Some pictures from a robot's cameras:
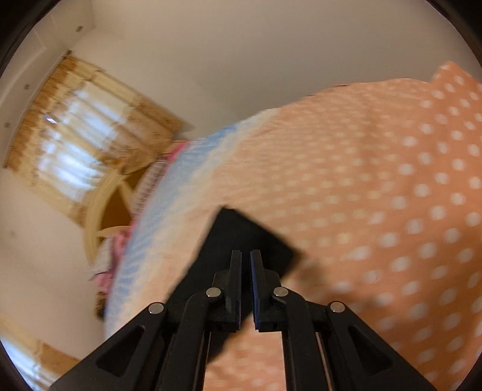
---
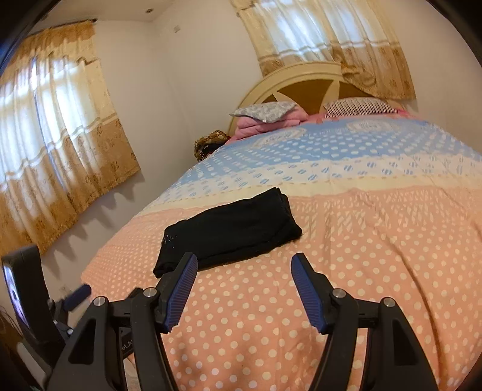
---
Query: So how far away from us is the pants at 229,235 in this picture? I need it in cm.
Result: The range from the camera to the pants at 229,235 is 35.4 centimeters.
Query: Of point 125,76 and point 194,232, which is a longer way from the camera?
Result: Of point 125,76 and point 194,232, the one with the larger depth is point 125,76.
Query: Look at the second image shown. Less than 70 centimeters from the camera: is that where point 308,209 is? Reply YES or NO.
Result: YES
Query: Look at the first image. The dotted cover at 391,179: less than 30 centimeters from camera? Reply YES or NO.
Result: YES
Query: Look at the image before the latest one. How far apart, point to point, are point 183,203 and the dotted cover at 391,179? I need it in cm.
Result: Taking depth into account, point 183,203 and the dotted cover at 391,179 are 51.1 centimeters apart.
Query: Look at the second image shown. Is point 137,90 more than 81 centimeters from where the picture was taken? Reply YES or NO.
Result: YES
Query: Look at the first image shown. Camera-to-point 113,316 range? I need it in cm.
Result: Relative to the camera, point 113,316 sits at a depth of 74.7 centimeters.
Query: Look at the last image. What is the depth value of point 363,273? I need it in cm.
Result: Point 363,273 appears at a camera distance of 19.8 centimeters.
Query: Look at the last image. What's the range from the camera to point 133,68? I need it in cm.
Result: The depth of point 133,68 is 126.0 centimeters.
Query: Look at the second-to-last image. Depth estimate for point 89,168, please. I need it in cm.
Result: Point 89,168 appears at a camera distance of 139.3 centimeters.
